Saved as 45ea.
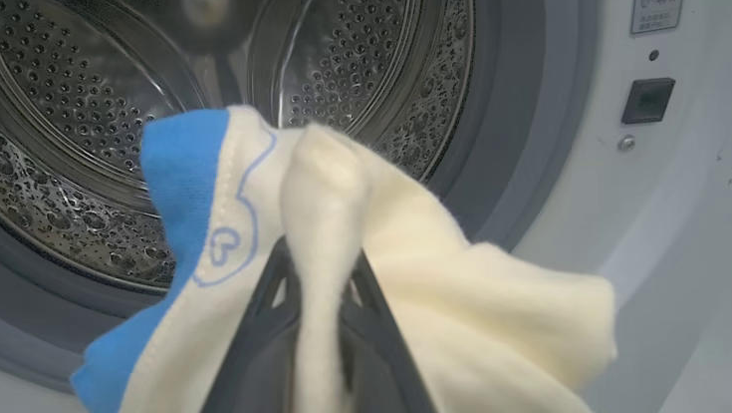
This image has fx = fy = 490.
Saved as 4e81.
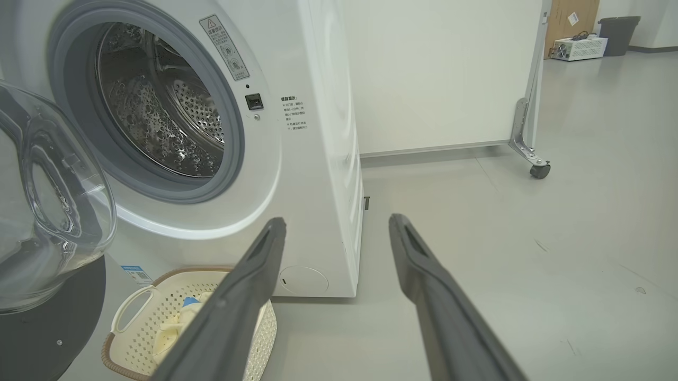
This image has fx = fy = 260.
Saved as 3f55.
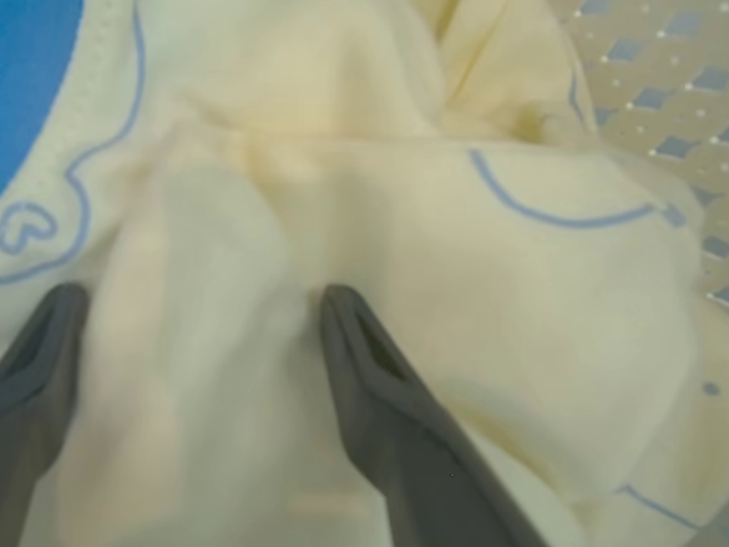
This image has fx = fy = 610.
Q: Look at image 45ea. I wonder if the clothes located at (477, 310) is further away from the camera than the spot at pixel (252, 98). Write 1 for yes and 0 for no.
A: 0
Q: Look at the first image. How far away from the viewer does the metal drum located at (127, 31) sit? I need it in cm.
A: Somewhere near 49.4 centimetres.
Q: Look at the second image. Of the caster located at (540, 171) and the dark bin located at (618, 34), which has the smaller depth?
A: It's the caster.
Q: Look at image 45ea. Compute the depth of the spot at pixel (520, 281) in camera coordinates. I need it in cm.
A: I'd estimate 12.2 centimetres.
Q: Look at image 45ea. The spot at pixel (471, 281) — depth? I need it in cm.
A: 11.9 centimetres from the camera.
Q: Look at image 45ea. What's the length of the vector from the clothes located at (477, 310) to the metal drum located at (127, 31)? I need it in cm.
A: ~51.4 centimetres
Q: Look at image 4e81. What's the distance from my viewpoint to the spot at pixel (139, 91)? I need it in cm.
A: Roughly 68.6 centimetres from the viewpoint.
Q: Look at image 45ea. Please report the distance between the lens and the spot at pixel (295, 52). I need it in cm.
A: Somewhere near 53.1 centimetres.
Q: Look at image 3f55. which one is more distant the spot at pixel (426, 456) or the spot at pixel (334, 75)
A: The spot at pixel (334, 75) is further away.
